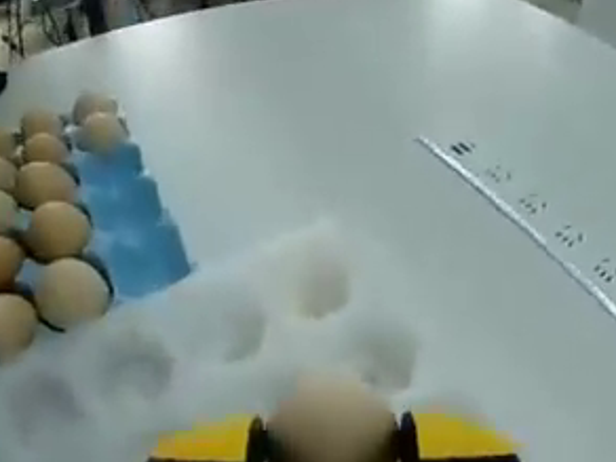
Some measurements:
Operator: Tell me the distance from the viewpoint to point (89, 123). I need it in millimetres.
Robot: Maybe 305 millimetres.
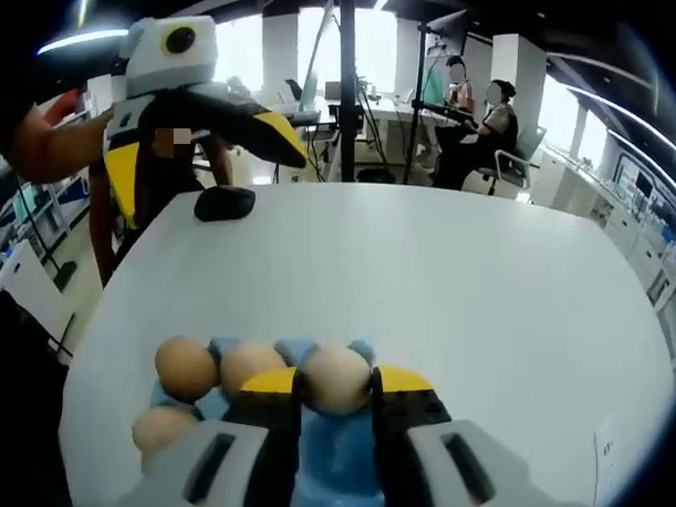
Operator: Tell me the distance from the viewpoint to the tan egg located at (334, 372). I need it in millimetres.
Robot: Maybe 100 millimetres.
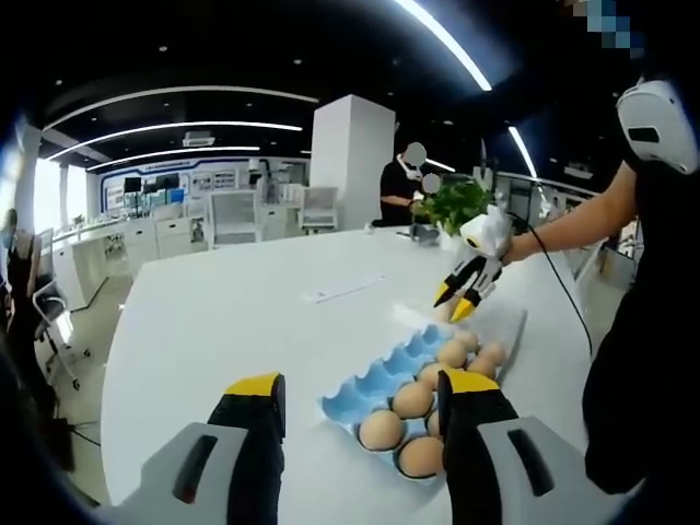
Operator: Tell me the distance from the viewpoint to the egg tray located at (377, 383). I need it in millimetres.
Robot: Maybe 254 millimetres.
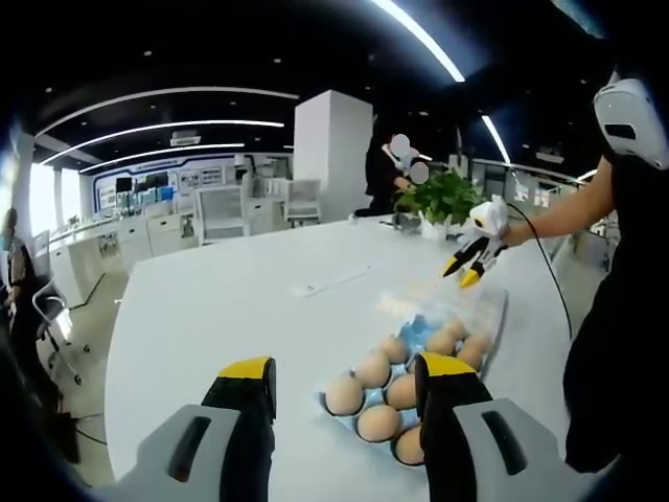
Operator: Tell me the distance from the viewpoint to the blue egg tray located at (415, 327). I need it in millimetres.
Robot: Maybe 338 millimetres.
